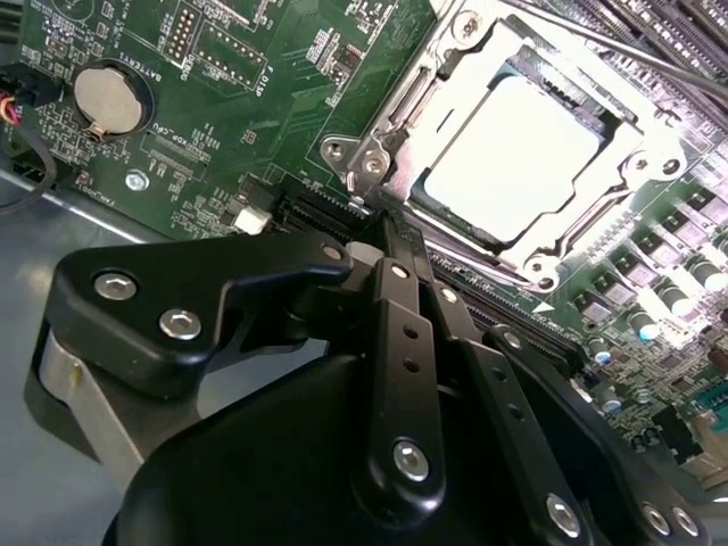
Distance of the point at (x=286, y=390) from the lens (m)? 0.08m
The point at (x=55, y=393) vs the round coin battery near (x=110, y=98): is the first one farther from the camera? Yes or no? No
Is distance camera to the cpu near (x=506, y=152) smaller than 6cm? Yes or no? No
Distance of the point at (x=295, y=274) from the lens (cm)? 10cm
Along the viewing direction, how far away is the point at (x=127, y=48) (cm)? 13cm
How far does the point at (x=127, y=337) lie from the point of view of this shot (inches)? 3in
